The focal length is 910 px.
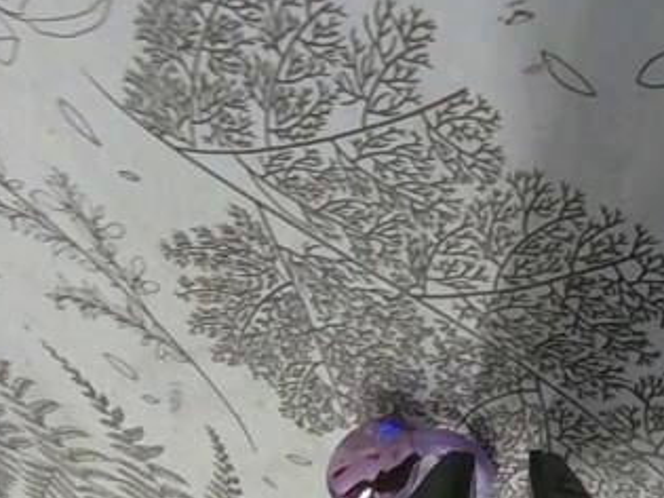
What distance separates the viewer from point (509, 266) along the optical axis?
0.130 m

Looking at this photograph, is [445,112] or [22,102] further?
[22,102]

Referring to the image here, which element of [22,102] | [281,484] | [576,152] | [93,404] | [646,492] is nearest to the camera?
[576,152]

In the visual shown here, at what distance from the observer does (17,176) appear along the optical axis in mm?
182

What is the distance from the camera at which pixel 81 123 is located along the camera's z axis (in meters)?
0.164

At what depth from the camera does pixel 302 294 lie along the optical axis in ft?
0.516

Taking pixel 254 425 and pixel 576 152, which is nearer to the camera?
pixel 576 152

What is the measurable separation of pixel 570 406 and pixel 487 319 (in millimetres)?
19

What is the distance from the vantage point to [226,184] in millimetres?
153

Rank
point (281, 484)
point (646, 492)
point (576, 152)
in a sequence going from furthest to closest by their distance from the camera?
point (281, 484)
point (646, 492)
point (576, 152)

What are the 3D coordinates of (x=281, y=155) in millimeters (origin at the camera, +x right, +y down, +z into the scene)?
(-7, -14, 143)

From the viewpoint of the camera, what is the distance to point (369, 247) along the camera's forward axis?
143 millimetres

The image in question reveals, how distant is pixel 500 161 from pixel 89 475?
16.2 centimetres

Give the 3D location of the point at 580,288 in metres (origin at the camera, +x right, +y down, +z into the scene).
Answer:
(0.035, 0.005, 0.125)

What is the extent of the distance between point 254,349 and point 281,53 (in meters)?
0.062

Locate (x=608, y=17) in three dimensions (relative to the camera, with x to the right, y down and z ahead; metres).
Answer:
(0.031, -0.026, 0.102)

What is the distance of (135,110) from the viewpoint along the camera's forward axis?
6.09 inches

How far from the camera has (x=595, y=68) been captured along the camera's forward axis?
0.106 meters

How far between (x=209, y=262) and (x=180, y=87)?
0.033m

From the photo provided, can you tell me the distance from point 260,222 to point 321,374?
0.032 m

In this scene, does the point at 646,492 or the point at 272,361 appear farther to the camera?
the point at 272,361

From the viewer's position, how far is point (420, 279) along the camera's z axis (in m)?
0.141

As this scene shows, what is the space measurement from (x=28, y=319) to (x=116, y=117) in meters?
0.071
